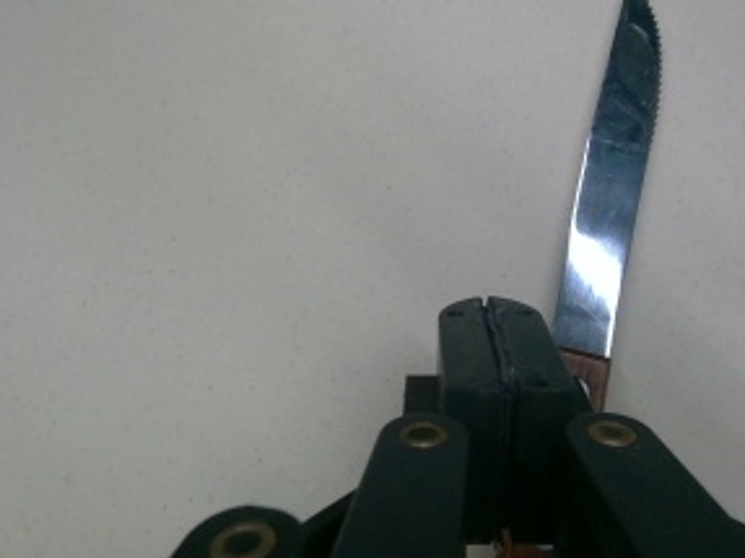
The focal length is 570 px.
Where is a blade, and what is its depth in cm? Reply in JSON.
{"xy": [600, 219], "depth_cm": 13.5}
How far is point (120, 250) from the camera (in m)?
0.14
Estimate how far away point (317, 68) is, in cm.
15.5
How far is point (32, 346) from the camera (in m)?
0.14
